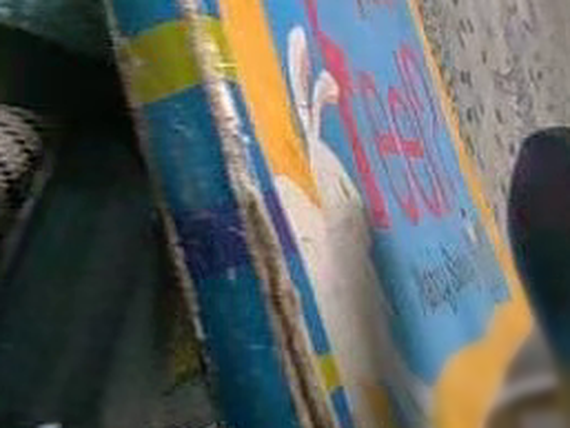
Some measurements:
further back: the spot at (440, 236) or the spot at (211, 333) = spot at (440, 236)
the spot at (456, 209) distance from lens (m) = 0.17
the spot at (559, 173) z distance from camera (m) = 0.09
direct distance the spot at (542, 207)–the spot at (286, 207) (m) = 0.03
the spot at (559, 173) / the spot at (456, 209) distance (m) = 0.08
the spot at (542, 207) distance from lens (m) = 0.09
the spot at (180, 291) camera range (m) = 0.08
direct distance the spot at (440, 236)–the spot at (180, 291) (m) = 0.08
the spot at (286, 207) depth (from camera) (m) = 0.08
